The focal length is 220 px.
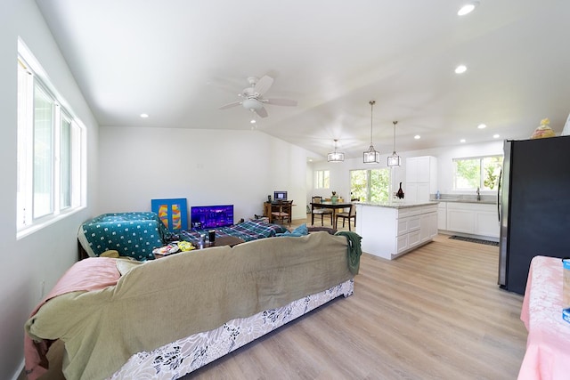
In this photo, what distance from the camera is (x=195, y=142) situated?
5570 mm

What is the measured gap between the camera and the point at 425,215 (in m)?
4.55

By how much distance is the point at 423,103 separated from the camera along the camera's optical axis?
13.0 feet

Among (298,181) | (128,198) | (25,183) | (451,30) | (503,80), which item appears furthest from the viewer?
(298,181)

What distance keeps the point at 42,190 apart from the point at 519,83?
616cm

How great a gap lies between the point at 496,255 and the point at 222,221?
5.82m

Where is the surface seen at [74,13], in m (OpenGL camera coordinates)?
(-1.73, 1.45, -1.77)

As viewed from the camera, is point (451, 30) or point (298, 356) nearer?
point (298, 356)

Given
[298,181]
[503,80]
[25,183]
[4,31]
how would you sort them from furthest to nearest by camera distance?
[298,181]
[503,80]
[25,183]
[4,31]

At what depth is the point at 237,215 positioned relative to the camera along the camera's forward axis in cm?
614

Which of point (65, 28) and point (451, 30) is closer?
point (65, 28)

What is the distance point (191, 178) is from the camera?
5531mm

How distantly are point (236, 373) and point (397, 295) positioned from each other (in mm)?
1985

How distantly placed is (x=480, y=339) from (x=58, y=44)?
4.75 m

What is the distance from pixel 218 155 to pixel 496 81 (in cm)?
565

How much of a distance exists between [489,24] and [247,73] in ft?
8.99

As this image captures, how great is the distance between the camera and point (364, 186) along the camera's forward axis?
26.8 feet

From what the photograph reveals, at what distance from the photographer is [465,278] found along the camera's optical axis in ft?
10.0

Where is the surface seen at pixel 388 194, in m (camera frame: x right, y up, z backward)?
(3.48, -0.15, -7.23)

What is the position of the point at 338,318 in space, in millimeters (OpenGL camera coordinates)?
(535, -1274, -2141)

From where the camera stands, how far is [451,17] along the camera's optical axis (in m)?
2.11

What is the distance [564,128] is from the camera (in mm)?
3859

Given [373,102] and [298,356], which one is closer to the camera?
[298,356]
